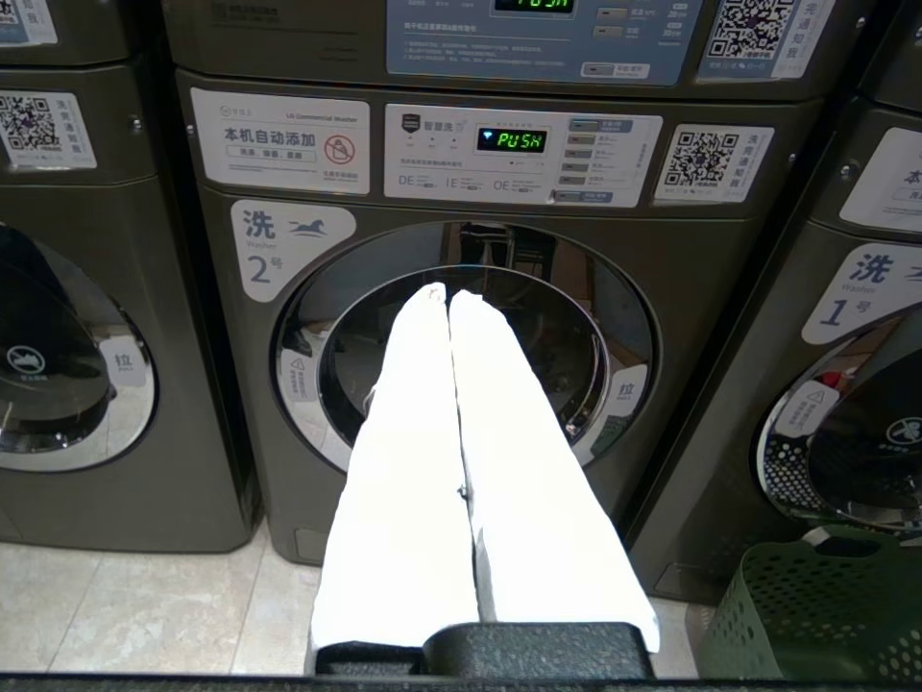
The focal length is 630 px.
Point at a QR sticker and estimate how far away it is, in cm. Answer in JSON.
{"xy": [749, 32], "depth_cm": 57.6}
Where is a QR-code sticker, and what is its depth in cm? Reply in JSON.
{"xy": [36, 116], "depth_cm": 68.2}
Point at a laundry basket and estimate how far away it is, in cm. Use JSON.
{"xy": [843, 608], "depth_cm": 112.9}
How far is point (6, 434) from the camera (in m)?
1.070
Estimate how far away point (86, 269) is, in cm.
82.4
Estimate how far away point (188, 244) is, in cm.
85.7
